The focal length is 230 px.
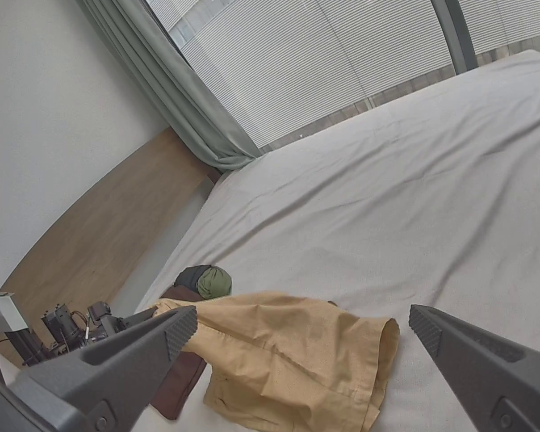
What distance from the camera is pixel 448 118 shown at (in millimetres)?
582

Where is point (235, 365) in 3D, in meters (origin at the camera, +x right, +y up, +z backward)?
(-0.065, -0.254, -0.364)

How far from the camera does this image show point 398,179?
54.6 centimetres

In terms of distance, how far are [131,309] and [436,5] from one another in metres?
2.004

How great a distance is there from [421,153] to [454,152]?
0.324 ft

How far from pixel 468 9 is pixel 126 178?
1828 mm

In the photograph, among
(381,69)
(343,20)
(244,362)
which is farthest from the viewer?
(381,69)

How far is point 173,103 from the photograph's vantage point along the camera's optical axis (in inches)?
48.78

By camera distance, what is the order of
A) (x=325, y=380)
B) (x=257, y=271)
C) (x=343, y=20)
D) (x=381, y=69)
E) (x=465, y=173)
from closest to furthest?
(x=325, y=380)
(x=465, y=173)
(x=257, y=271)
(x=343, y=20)
(x=381, y=69)

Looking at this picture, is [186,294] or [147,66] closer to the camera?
[186,294]

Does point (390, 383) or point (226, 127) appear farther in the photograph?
point (226, 127)

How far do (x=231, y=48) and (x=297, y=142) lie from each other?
66.9 cm

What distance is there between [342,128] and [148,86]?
1.153 meters

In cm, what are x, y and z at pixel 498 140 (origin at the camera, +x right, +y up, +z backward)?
(57.1, 17.8, -39.1)

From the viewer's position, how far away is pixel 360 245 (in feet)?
1.591

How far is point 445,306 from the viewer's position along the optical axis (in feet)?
0.942

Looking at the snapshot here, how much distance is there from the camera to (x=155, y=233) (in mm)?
1146

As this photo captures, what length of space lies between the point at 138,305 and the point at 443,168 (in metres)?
1.235

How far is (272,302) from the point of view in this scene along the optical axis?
422 millimetres

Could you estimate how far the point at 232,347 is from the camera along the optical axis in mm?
389

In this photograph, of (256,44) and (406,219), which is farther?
(256,44)

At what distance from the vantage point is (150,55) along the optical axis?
42.43 inches

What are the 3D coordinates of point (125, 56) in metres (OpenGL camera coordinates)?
(-0.895, 0.907, -1.084)
